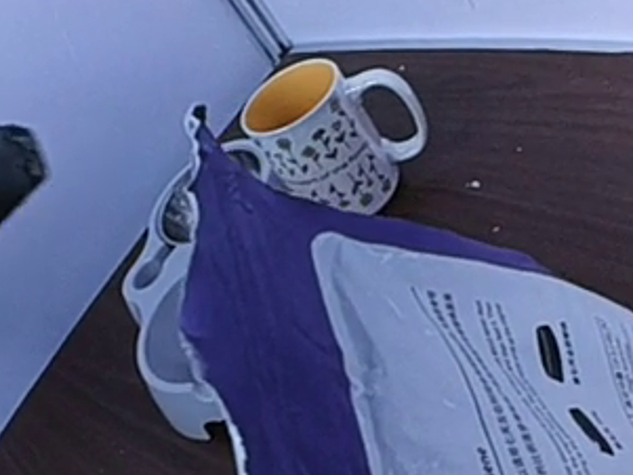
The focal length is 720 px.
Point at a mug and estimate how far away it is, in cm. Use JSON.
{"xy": [314, 137], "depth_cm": 52.0}
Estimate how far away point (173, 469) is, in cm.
54.2
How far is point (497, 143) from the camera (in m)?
0.566
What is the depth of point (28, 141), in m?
0.175
